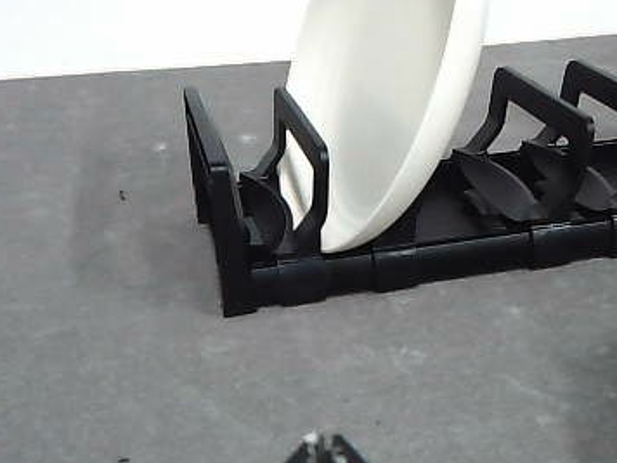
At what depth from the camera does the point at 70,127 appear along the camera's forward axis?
0.617 meters

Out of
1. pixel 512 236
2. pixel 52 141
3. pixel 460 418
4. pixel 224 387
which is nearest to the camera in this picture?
pixel 460 418

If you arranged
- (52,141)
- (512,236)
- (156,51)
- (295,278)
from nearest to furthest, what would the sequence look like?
1. (295,278)
2. (512,236)
3. (52,141)
4. (156,51)

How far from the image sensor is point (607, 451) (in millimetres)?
297

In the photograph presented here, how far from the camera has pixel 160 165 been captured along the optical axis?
0.553 meters

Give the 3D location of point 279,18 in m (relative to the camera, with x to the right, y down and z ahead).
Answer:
(-0.027, -0.201, 0.769)

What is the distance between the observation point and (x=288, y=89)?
0.480 metres

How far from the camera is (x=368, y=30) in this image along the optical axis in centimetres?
45.1

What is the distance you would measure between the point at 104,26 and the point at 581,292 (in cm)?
51.4

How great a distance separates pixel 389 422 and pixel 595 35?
0.660 m

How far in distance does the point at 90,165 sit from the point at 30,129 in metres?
0.094

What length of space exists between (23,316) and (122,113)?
0.289 m

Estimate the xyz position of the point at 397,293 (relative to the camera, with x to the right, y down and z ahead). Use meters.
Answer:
(0.046, 0.032, 0.401)

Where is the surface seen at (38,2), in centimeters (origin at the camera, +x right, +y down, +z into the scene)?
(-23.4, -19.8, 71.4)

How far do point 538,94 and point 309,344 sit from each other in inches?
7.69

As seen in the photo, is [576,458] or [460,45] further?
[460,45]

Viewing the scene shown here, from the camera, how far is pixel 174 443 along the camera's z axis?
0.306 meters

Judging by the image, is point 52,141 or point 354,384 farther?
point 52,141

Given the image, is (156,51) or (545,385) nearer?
(545,385)

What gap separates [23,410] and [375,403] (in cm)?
14.6

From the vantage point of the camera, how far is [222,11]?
753 millimetres

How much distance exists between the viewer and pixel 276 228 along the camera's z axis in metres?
0.425

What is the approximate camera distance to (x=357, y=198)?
0.417 meters
